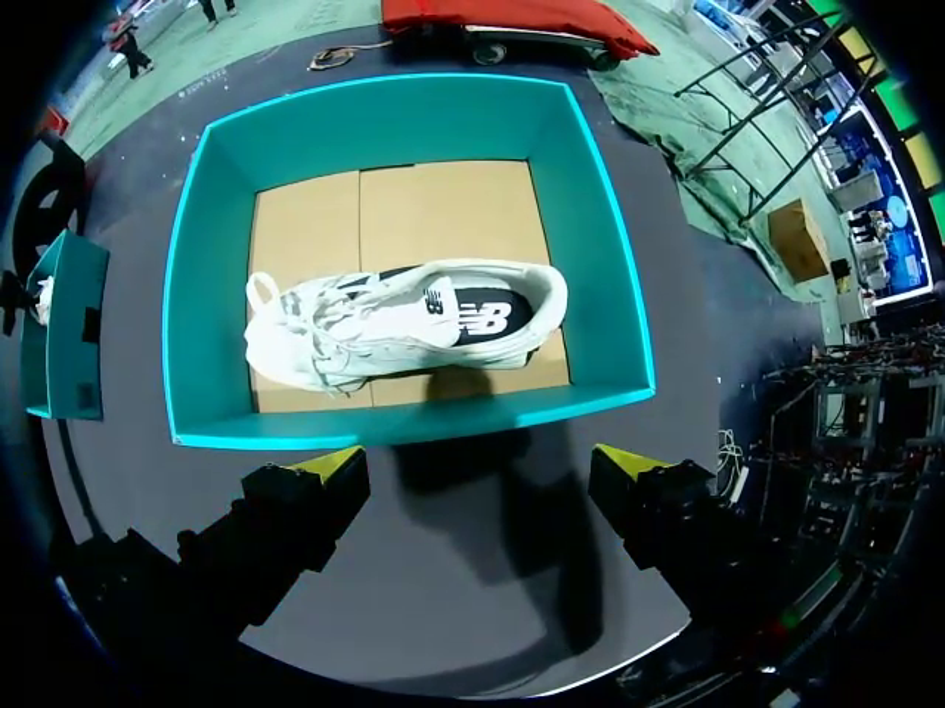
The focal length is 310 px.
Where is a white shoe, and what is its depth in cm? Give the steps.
Position in the image: (400, 325)
Edge pixels: (403, 270), (409, 371)
Apparent span = sqrt((409 - 403)^2 + (371 - 270)^2) = 101 px
True span ≈ 7.5 cm
Depth = focal length * true span / apparent span = 310 * 7.5 / 101 = 23.0 cm
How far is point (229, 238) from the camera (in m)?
0.243
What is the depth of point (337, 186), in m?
0.313
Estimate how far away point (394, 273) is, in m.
0.229
